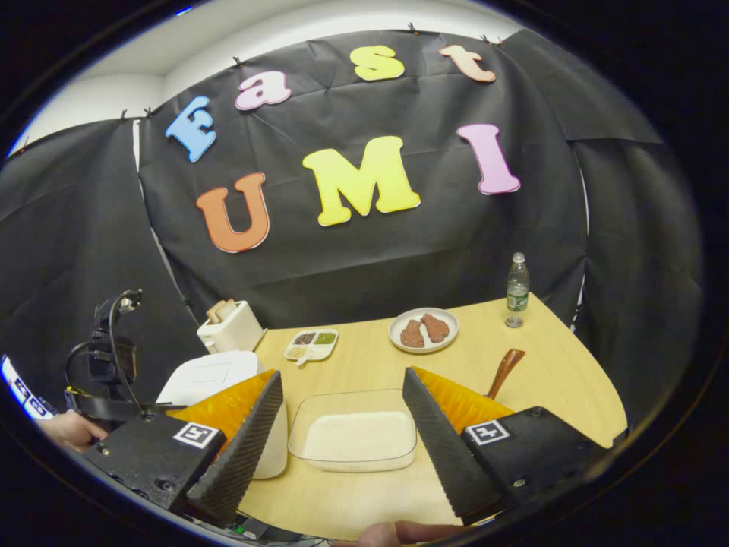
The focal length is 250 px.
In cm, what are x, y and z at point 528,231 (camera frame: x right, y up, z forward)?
(63.3, 18.3, 77.0)

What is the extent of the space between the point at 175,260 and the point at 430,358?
1.068 m

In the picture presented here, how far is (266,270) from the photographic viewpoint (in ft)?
2.922

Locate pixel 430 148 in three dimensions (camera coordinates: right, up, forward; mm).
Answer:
(243, 496, 736)

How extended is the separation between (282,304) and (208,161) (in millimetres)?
729

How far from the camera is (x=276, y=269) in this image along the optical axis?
35.02 inches

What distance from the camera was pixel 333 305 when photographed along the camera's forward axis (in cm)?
91.9

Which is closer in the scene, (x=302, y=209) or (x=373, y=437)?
(x=373, y=437)

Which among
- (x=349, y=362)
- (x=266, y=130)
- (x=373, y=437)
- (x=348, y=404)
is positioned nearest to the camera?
(x=373, y=437)

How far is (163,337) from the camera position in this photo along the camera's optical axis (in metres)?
0.795

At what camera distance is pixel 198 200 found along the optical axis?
2.547 feet

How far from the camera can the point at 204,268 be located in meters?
0.855

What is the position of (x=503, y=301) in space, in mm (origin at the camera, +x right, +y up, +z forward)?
(474, -105, 730)

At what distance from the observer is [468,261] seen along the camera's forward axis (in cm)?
83.0

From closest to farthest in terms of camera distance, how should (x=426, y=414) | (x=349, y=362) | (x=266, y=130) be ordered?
(x=426, y=414), (x=349, y=362), (x=266, y=130)

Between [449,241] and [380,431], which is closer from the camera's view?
[380,431]

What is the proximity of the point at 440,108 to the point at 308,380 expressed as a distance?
1108 millimetres

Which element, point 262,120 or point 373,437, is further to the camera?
point 262,120

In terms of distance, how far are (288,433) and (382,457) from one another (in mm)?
207

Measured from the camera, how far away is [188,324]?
842mm

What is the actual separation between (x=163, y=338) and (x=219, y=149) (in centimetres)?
96.8

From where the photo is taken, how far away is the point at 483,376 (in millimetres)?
464

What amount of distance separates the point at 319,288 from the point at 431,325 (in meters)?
0.439
